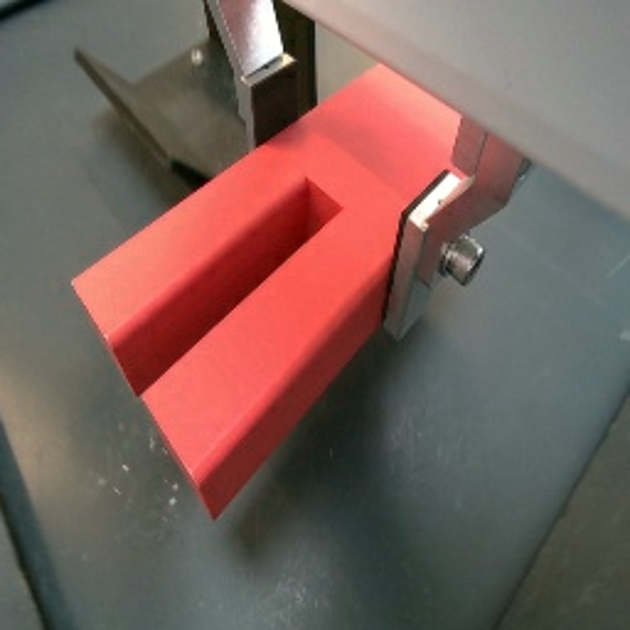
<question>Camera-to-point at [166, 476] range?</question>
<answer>163 mm</answer>
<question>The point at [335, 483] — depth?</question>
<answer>160 mm</answer>
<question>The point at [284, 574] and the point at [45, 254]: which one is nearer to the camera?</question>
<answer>the point at [284, 574]</answer>
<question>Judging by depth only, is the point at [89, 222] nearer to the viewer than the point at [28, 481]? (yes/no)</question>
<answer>no</answer>
